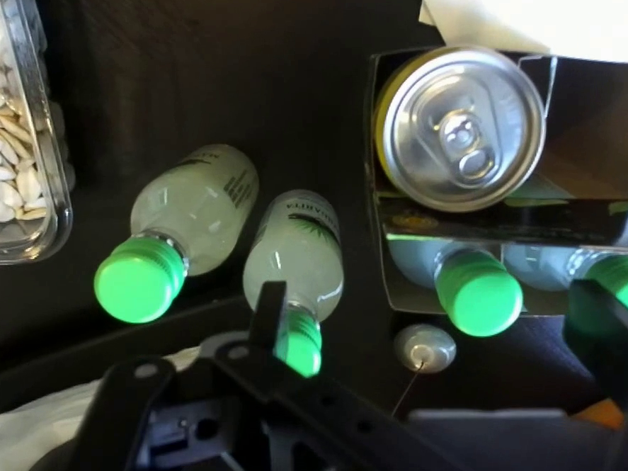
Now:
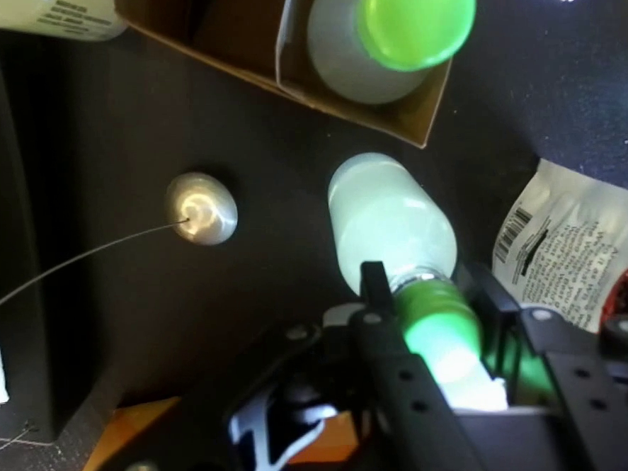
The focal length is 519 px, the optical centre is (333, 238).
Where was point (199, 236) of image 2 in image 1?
[431, 370]
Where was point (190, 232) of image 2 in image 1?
[424, 369]
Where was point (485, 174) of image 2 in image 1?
out of view
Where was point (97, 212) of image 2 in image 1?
[340, 368]
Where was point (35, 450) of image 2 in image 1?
out of view
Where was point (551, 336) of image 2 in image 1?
on the gripper
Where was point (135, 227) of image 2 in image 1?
[371, 370]
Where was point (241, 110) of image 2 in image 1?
hidden
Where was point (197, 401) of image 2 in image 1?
on the gripper
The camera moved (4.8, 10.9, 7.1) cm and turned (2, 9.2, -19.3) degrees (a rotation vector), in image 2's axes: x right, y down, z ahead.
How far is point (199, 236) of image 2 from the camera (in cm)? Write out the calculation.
In image 1: (431, 370)
Lens distortion: small
Corrected for the turn = (431, 370) rotated by (-2, -9.2, 19.3) degrees = (297, 399)
Disparity in y = 399 − 236 = 163 px
Pixels from centre = 399 − 238 = 161 px
Depth = (focal length × move down − pixels from centre × move ahead) ÷ disparity = (519 × 10.9 − 161 × 7.1) ÷ 163 = (5657.1 − 1143.1) ÷ 163 = 4514 ÷ 163 = 27.7 cm
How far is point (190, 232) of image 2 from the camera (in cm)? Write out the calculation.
In image 1: (424, 369)
Lens distortion: small
Corrected for the turn = (424, 369) rotated by (-2, -9.2, 19.3) degrees = (290, 396)
Disparity in y = 396 − 232 = 164 px
Pixels from centre = 396 − 238 = 158 px
Depth = (focal length × move down − pixels from centre × move ahead) ÷ disparity = (519 × 10.9 − 158 × 7.1) ÷ 164 = (5657.1 − 1121.8) ÷ 164 = 4535.3 ÷ 164 = 27.7 cm
